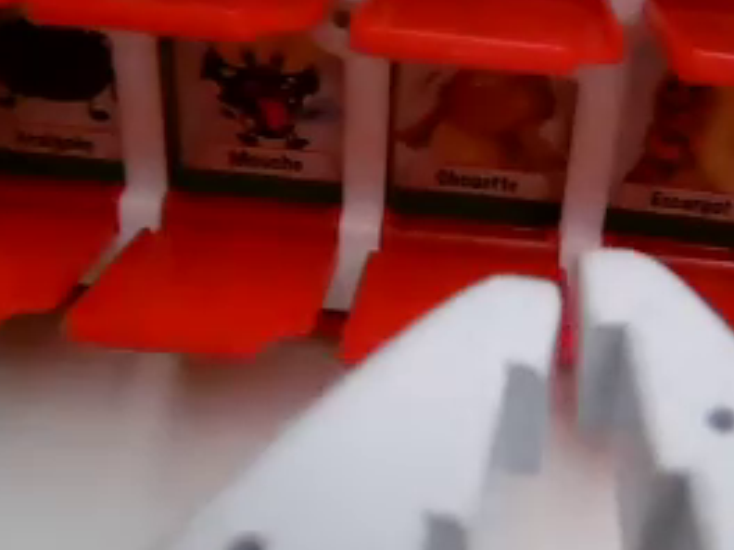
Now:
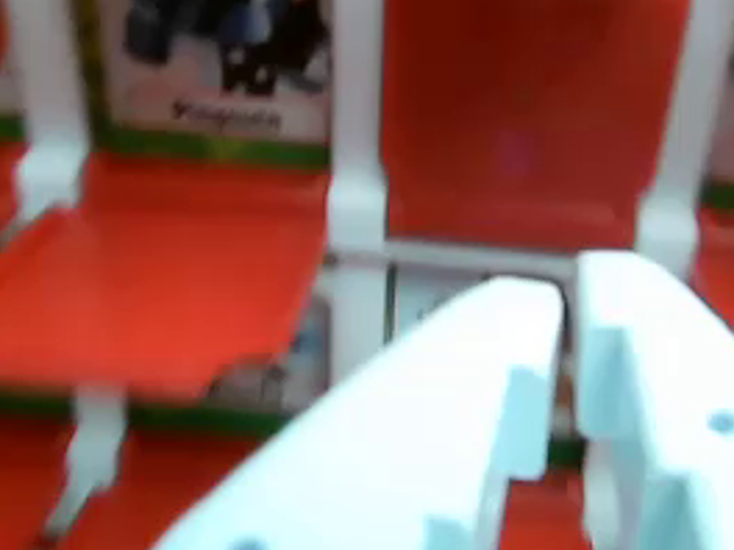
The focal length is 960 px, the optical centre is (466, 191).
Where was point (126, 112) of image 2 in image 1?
out of view
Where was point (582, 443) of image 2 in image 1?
[556, 204]
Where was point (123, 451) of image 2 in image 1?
[166, 205]
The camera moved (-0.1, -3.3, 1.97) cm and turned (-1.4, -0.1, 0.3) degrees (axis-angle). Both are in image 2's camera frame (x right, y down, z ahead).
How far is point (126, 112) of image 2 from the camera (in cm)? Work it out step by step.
In image 1: out of view, so can't triangulate
Depth ≈ 10.2 cm
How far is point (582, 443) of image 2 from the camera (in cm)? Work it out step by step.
In image 1: (556, 204)
Lens distortion: small
Without the rotation = (556, 204) rotated by (1.4, 0.1, -0.3) degrees = (558, 180)
Parallax in y = 180 - 443 = -263 px
Pixels from centre = 180 - 191 = -11 px
Depth = (focal length * move down - pixels from centre * move ahead) / parallax = (960 * (-3.3) - (-11) * 1.97) / (-263) = (-3168 - (-21.67)) / (-263) = -3146.33 / (-263) = 12.0 cm
